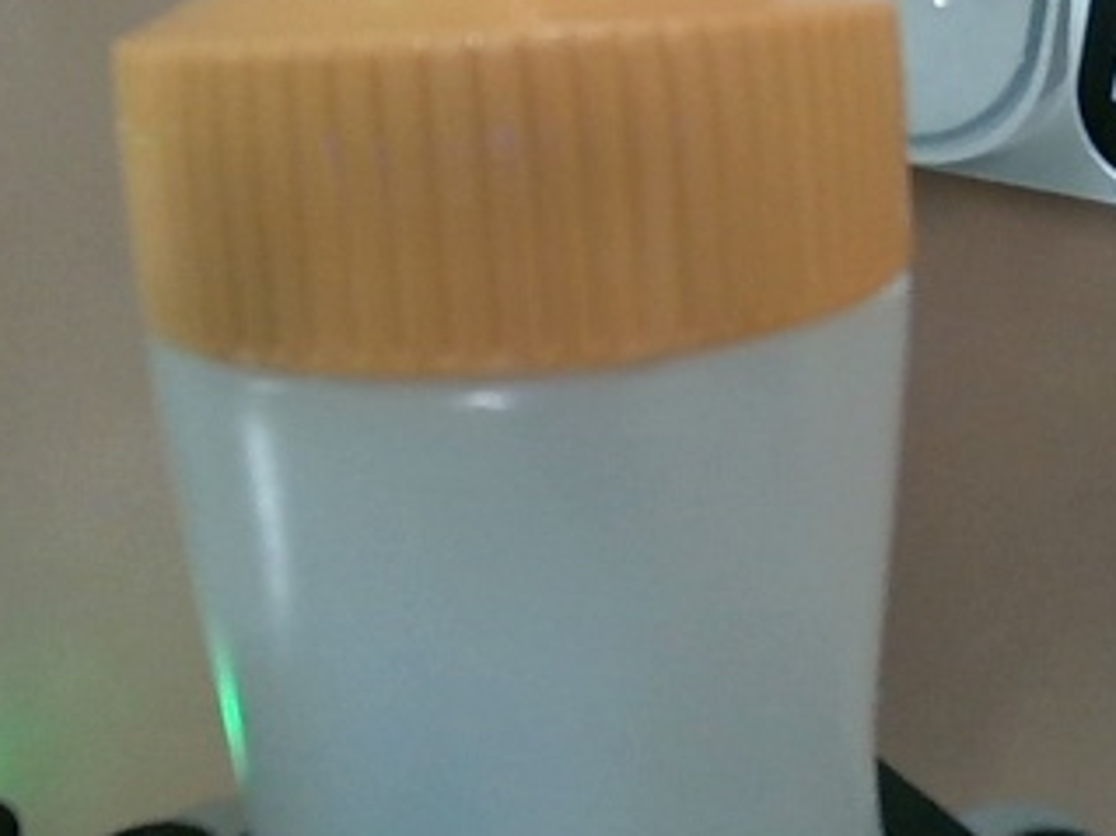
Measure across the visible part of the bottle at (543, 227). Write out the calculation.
Real size ≈ 4.6 cm
Endpoints: (134, 227), (907, 227)
Apparent size = 907 - 134 = 773 px
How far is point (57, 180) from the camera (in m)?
0.367
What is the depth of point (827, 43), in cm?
7.5
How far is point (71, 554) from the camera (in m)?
0.394
